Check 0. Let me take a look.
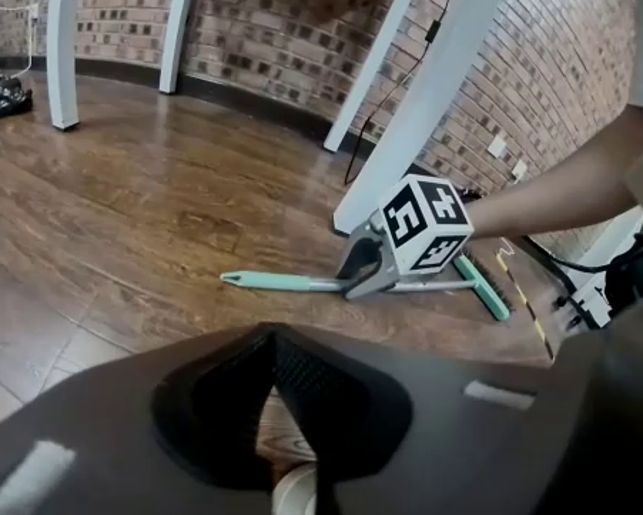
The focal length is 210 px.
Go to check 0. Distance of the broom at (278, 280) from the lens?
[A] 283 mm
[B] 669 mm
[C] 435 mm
[A]
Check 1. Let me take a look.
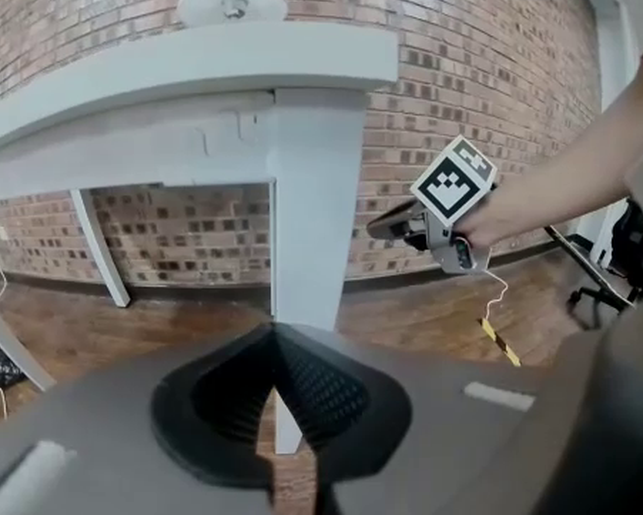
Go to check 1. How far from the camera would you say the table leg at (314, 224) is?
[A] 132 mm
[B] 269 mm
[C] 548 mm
[A]
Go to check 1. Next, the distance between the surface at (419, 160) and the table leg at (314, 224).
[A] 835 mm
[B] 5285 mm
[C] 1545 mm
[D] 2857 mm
[A]
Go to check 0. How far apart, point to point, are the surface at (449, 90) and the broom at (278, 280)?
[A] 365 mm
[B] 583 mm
[A]
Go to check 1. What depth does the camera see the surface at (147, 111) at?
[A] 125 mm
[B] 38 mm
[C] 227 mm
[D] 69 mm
[D]
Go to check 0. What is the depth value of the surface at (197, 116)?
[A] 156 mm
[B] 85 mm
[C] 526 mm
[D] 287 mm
[C]
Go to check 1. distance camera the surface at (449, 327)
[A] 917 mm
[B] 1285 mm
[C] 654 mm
[A]
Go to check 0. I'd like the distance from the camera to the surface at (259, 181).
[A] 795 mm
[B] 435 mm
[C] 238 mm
[B]
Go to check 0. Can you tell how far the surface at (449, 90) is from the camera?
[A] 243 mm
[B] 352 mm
[A]
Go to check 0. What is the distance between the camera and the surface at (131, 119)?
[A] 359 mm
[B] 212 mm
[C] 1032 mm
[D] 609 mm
[A]
